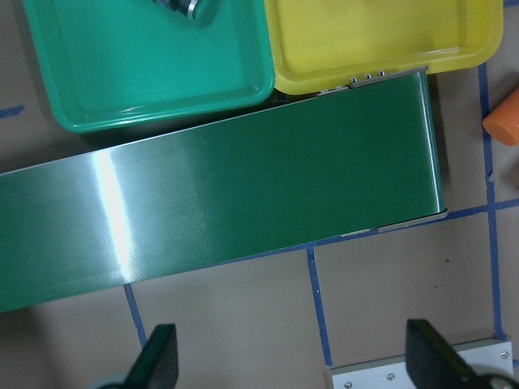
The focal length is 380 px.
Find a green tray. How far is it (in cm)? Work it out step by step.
Location: (123, 62)
Edge pixels: (40, 66), (272, 66)
Size in pixels = 272 - 40 = 232 px
Actual size ≈ 25.4 cm
Depth = focal length · actual size / size in pixels = 380 · 25.4 / 232 = 41.6 cm
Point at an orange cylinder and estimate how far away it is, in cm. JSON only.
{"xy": [501, 123], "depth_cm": 42.4}
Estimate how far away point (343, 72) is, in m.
0.42
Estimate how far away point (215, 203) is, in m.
0.40
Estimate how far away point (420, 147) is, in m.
0.39
